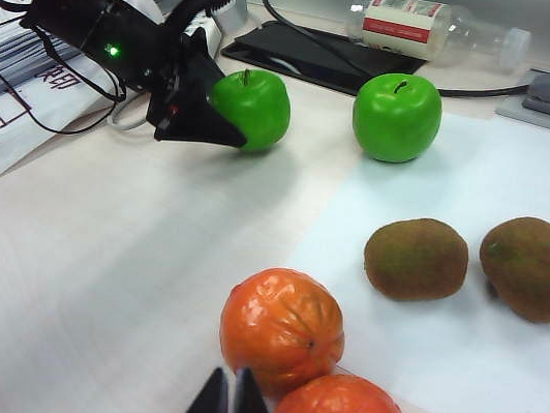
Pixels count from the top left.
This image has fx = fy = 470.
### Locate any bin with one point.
I don't see any bin in this image.

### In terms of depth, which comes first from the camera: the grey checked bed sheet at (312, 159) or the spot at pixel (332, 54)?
I can't spot any grey checked bed sheet.

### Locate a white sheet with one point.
(477, 357)

